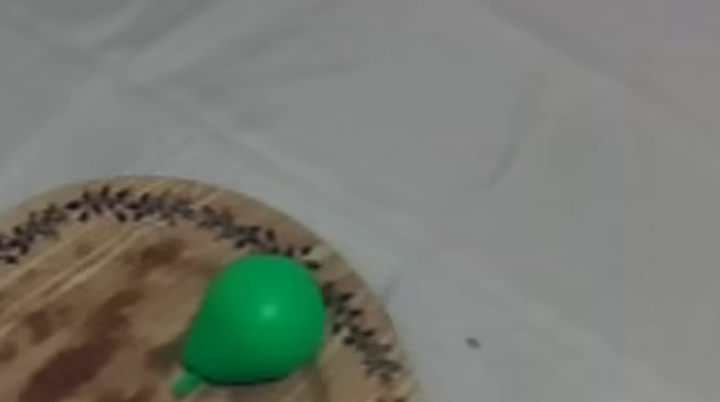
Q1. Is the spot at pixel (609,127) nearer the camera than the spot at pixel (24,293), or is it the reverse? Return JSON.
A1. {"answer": "spot at pixel (24,293)"}

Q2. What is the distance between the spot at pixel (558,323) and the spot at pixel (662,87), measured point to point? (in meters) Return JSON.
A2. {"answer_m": 0.22}

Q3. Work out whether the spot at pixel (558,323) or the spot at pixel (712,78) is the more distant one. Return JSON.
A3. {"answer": "spot at pixel (712,78)"}

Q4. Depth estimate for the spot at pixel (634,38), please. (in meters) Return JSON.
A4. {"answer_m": 0.61}

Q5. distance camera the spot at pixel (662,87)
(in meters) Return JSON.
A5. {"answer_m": 0.59}

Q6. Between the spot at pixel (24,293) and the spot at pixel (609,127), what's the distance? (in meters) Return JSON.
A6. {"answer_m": 0.41}

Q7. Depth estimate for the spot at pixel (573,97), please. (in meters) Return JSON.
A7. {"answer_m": 0.58}

